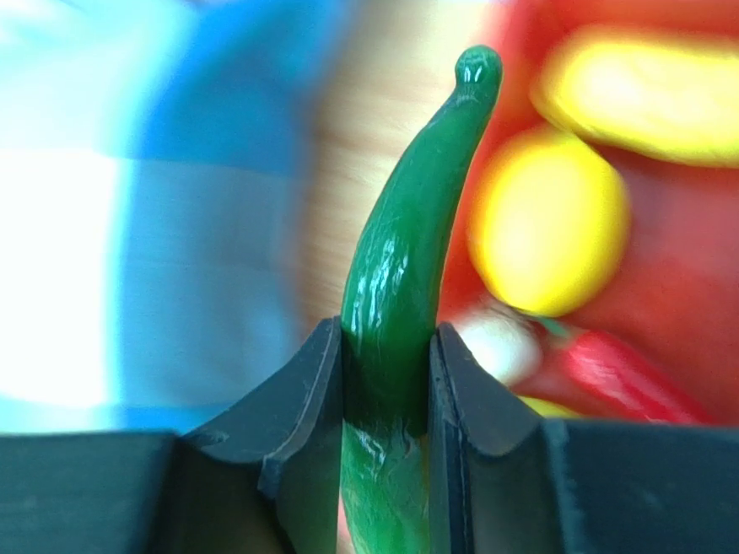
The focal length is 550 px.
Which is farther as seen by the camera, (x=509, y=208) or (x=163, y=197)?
(x=163, y=197)

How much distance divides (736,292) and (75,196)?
367 mm

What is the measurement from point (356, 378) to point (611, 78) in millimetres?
230

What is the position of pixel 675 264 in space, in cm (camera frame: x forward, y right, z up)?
(28.3, 16.2, 0.7)

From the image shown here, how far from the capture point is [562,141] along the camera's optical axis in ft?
0.919

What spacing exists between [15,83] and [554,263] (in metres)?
0.375

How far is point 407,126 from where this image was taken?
388 mm

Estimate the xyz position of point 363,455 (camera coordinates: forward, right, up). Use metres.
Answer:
(0.124, -0.001, -0.041)

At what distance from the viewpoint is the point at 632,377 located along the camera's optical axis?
260mm

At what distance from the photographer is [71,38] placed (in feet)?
1.468

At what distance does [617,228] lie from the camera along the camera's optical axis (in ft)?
0.865

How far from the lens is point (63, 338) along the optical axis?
31.9 centimetres

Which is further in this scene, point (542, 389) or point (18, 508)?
point (542, 389)

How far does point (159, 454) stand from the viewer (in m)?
0.040

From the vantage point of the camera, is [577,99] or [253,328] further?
[253,328]

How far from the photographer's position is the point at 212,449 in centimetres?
7.0

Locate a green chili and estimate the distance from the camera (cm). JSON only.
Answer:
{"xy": [409, 210], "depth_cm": 12.1}

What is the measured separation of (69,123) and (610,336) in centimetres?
33.9
